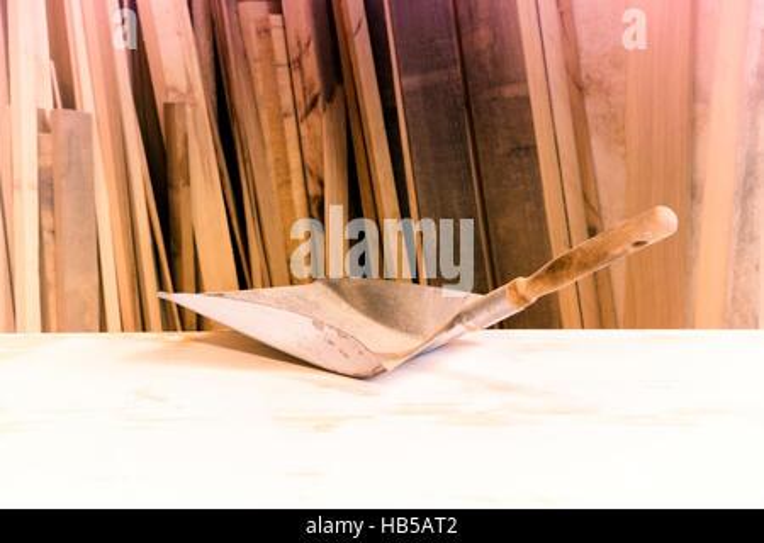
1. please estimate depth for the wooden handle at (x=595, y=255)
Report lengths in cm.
56
